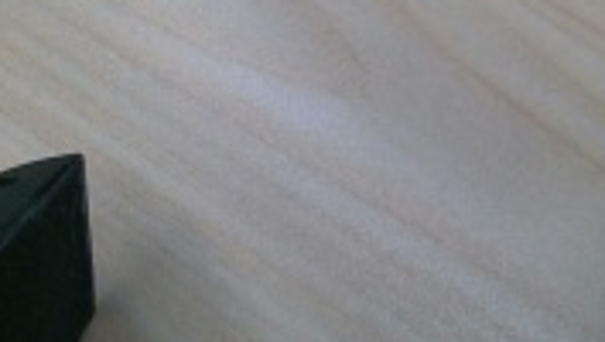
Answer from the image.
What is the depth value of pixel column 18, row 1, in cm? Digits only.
12.8

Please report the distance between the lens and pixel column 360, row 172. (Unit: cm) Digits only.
11.2

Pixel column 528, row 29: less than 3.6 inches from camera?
no

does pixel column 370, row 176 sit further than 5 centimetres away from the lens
yes

